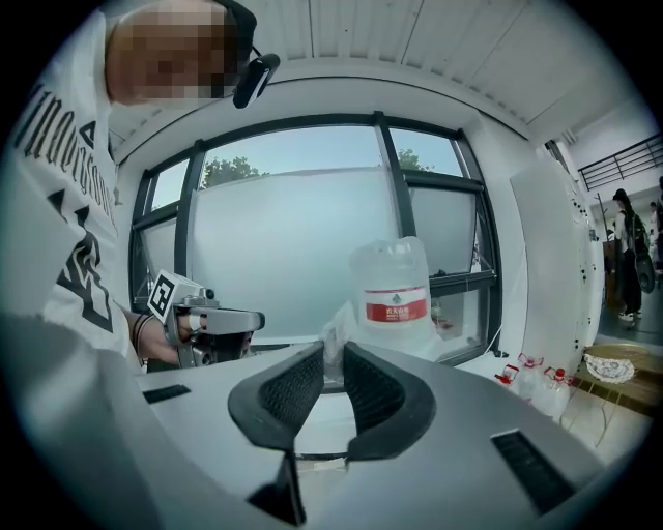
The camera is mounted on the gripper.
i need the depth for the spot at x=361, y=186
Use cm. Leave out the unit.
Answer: 108.4
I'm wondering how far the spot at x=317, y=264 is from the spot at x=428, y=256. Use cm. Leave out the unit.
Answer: 89.8
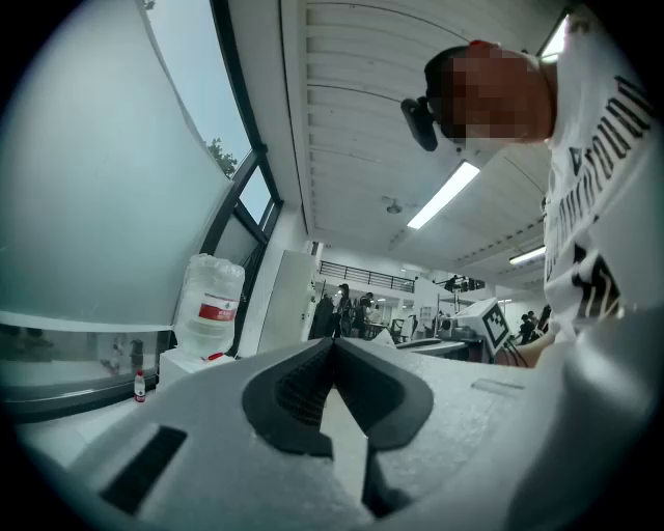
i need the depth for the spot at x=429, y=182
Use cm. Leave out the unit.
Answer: 168.1
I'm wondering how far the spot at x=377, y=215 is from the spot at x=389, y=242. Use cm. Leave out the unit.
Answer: 101.8
